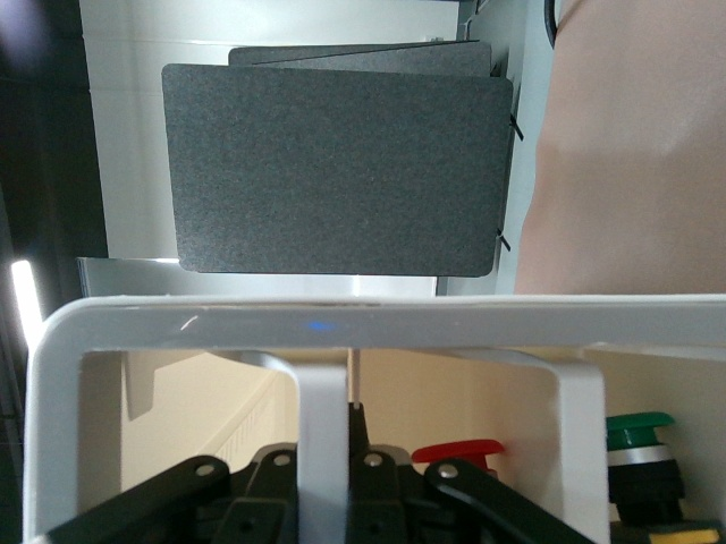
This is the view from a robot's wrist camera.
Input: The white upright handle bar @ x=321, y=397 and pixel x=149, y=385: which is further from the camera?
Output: Pixel x=149, y=385.
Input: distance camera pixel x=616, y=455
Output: About 16.8 centimetres.
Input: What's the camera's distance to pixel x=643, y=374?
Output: About 17.5 centimetres.
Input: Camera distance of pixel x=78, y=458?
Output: About 10.3 centimetres.
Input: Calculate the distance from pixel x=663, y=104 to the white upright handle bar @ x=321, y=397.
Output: About 33.4 centimetres.
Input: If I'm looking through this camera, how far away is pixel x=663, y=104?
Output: About 30.7 centimetres.
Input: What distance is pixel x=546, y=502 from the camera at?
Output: About 12.7 centimetres.
